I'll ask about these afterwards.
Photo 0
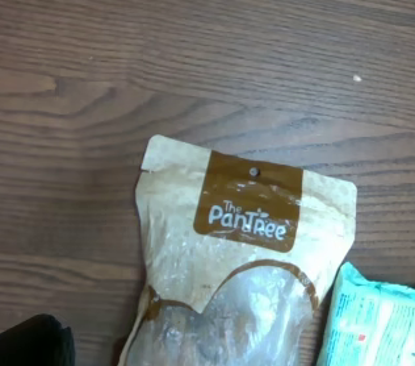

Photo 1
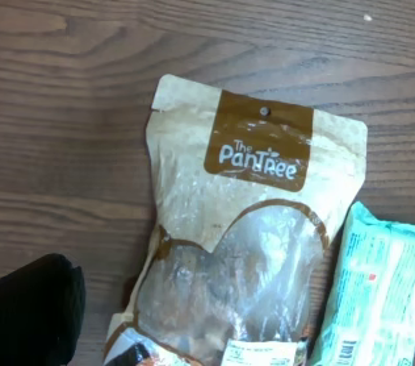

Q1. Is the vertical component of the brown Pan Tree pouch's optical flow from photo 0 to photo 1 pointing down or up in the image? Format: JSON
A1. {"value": "up"}

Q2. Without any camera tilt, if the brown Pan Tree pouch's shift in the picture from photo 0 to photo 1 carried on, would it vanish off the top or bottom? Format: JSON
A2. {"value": "top"}

